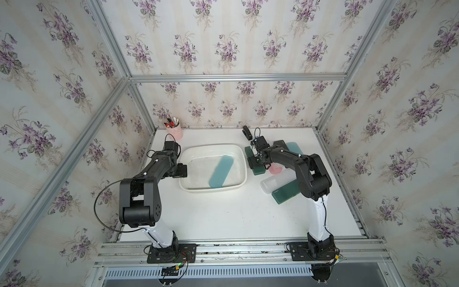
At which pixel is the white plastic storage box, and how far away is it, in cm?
(202, 160), 106.0 cm
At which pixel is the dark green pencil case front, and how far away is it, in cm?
(281, 195), 90.9 cm
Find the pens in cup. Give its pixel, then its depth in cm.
(169, 124), 108.0 cm
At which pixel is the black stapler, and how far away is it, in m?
(247, 132), 1.163 m
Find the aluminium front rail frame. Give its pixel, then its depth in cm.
(360, 259), 74.2 cm
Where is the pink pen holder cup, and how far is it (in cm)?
(177, 131), 109.9 cm
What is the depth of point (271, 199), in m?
0.906
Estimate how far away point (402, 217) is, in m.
0.697
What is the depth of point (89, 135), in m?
0.665
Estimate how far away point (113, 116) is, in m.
0.865
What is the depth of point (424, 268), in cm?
61.8
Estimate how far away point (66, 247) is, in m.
0.609
